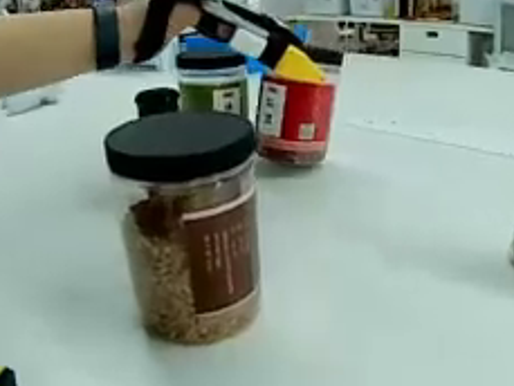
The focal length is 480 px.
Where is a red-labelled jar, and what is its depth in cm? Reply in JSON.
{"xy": [295, 111], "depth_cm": 46.4}
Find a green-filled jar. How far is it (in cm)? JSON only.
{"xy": [209, 72], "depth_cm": 51.7}
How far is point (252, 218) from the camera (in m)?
0.267
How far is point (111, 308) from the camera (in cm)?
29.6
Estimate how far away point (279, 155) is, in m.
0.496
